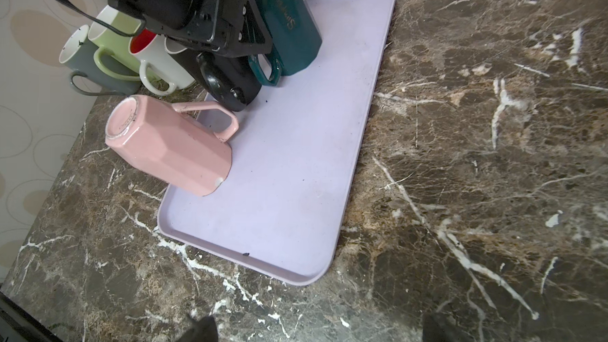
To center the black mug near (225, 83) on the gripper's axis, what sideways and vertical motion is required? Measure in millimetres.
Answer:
Left by 111 mm and up by 78 mm.
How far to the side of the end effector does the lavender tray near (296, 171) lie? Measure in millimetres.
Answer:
Left by 28 mm.
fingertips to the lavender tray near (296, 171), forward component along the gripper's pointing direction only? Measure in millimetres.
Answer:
192 mm.
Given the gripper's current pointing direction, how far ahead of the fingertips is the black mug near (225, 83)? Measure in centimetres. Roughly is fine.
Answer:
24 cm.
